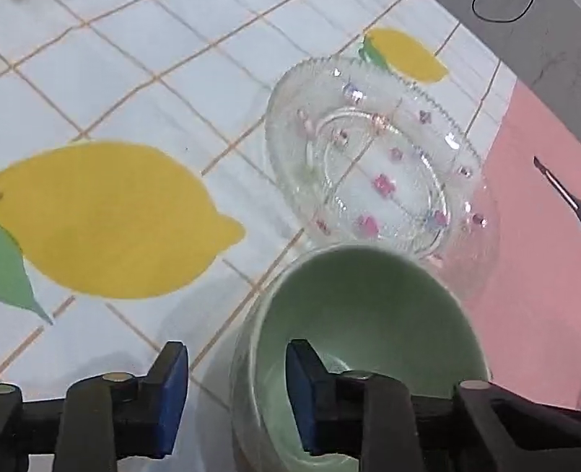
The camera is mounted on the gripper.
I need to know which is nearer the camera, the point at (395, 449) or the point at (574, 89). -> point at (395, 449)
How much distance separates the camera from the point at (239, 136) (centimetres)? Number only. -> 24.1
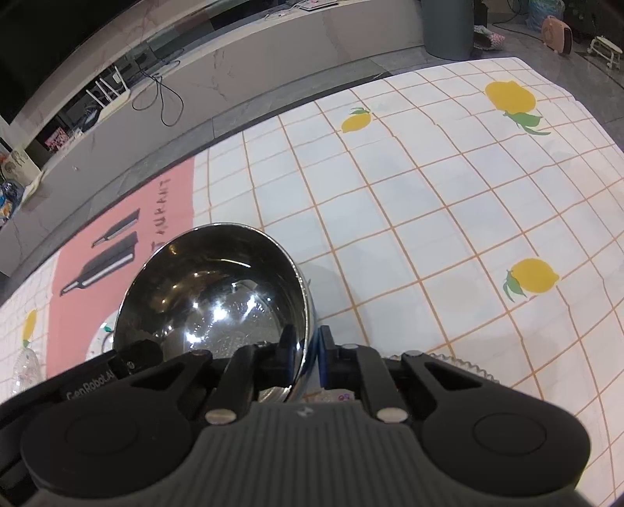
I need to know which is nearer the camera, the point at (417, 261) or the point at (263, 118). -> point at (417, 261)
How much distance separates the camera from the point at (351, 285) (centimetres)? Number only. -> 19.0
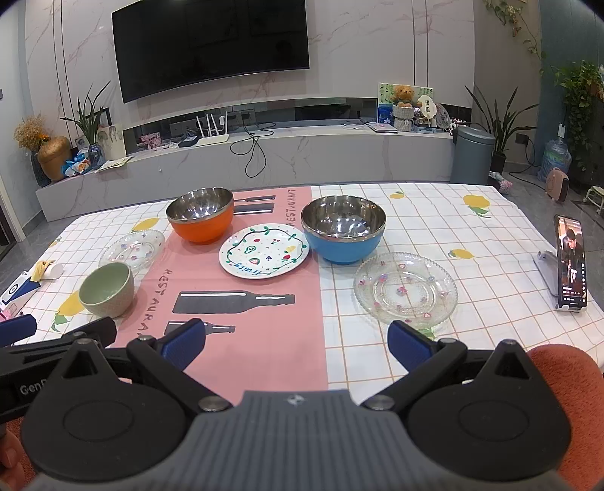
I need to know which is nearer the camera, the point at (329, 100) or the point at (474, 283). -> point at (474, 283)
How much distance separates the camera from the point at (251, 135) (centimetres)? Number only. -> 149.4
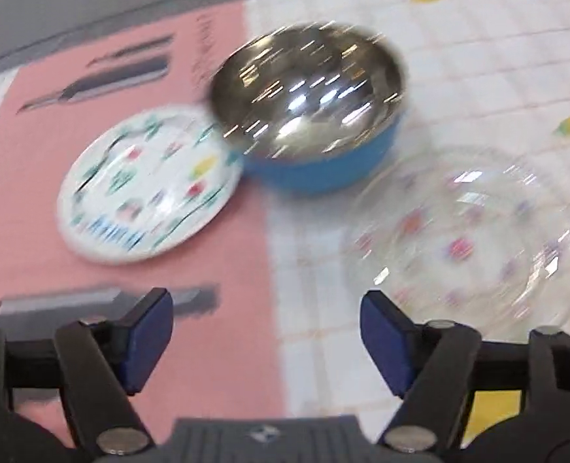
I need to know which is nearer the camera, the point at (194, 101) or the point at (70, 361). -> point at (70, 361)
How much distance separates the camera from the point at (551, 65) (centimetres)? Number only. -> 34.3
